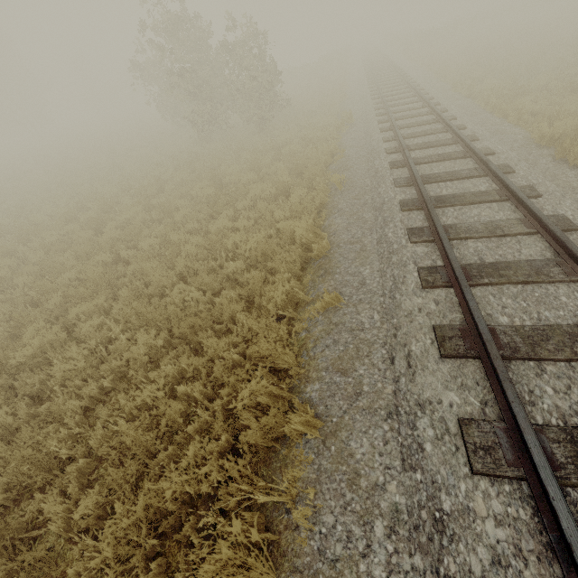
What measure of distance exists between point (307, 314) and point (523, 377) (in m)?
2.82

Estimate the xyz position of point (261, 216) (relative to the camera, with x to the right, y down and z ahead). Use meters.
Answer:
(-0.80, -2.11, 8.40)

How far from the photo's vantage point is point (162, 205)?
9.48 m

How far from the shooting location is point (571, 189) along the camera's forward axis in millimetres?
5770

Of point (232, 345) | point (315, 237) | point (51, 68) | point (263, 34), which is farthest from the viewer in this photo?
point (51, 68)

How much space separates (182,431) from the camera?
4.14m

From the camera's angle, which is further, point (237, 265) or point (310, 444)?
point (237, 265)

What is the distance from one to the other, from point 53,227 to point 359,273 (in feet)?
37.4

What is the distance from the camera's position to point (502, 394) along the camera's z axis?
2926mm

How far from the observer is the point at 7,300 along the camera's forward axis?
7.67m

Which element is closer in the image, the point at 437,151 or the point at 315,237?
the point at 315,237

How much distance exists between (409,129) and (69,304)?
11672mm

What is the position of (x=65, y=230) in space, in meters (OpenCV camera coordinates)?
(-7.66, -2.00, 9.90)

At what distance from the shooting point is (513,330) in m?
3.47

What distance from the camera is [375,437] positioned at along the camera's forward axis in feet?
10.1

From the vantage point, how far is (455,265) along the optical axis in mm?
4238

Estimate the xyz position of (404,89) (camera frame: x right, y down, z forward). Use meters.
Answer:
(6.14, -10.61, 15.40)

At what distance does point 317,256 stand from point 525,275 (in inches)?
132

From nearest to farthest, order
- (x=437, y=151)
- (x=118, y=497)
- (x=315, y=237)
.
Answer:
(x=118, y=497), (x=315, y=237), (x=437, y=151)

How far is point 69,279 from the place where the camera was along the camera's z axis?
306 inches

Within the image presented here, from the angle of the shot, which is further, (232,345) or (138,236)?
(138,236)
